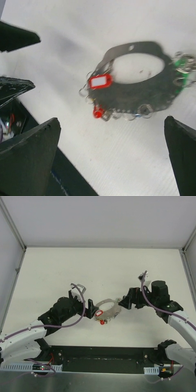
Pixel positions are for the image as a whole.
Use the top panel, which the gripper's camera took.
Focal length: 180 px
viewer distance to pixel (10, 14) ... 60.5 centimeters
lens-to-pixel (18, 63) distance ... 54.8 centimeters
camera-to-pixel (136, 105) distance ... 28.8 centimeters
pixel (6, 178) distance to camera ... 7.7 centimeters
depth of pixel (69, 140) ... 38.6 centimeters
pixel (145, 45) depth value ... 28.5 centimeters
